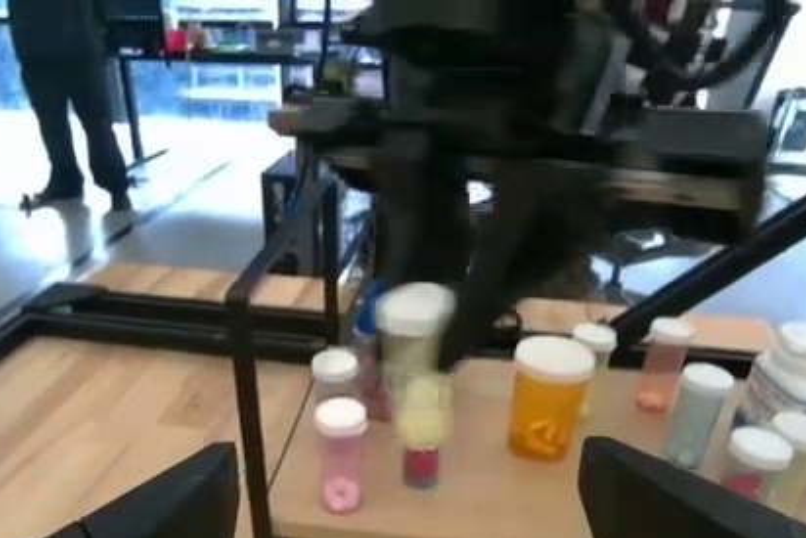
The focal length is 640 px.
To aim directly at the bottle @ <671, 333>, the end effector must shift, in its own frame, down.
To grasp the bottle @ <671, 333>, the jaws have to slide right.
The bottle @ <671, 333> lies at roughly 41 cm from the camera.
